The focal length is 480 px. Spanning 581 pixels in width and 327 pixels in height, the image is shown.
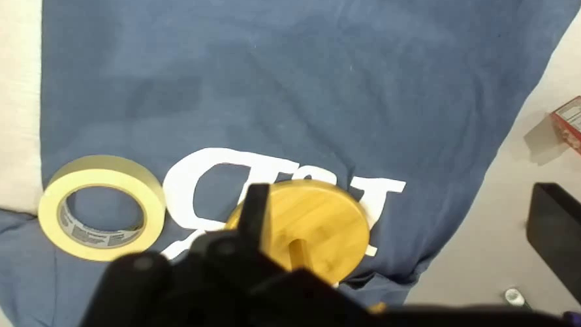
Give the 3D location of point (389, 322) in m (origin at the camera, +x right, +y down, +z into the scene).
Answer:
(0.018, 0.029, 0.088)

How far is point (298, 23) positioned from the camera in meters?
0.407

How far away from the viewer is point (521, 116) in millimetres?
483

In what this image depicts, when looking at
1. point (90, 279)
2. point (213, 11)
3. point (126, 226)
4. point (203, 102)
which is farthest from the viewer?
point (90, 279)

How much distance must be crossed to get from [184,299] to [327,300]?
0.129 ft

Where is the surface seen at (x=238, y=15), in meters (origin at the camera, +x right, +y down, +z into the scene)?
(-0.043, -0.124, 0.398)

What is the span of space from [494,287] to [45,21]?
0.587 m

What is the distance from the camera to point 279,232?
1.699 feet

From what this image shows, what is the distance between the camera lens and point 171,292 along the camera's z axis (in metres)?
0.111

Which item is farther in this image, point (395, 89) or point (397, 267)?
point (397, 267)

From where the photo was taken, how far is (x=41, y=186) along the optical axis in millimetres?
477

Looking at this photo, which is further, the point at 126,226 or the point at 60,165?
the point at 126,226

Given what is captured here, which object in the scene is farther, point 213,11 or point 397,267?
point 397,267

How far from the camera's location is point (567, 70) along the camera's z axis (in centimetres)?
45.9

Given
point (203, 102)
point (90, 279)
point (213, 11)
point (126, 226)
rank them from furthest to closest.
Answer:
1. point (90, 279)
2. point (126, 226)
3. point (203, 102)
4. point (213, 11)

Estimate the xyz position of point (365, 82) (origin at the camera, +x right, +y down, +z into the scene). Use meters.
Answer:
(0.070, -0.076, 0.442)

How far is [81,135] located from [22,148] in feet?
0.190

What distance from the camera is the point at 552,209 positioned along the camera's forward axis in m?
0.141

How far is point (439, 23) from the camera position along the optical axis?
0.419 m

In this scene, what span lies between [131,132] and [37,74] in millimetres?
91

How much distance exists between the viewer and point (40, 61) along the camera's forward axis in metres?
0.408

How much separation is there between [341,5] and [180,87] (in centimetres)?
15.9

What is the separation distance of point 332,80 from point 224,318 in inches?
13.51
